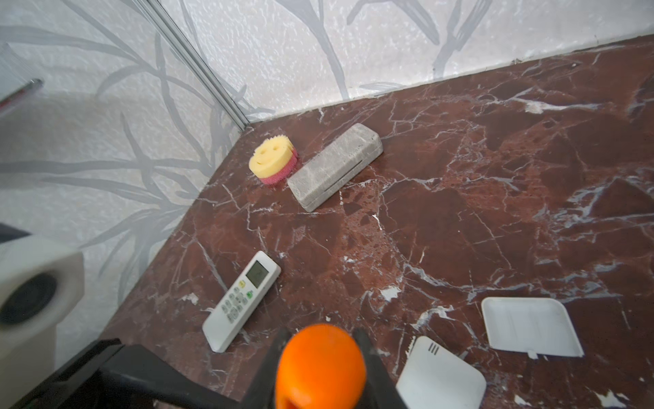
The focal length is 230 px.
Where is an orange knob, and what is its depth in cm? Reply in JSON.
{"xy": [337, 374], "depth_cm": 5.0}
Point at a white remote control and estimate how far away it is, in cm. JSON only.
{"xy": [230, 314], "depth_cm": 32.3}
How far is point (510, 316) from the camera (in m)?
0.19
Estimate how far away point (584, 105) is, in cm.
27.0
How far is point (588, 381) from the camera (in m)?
0.16
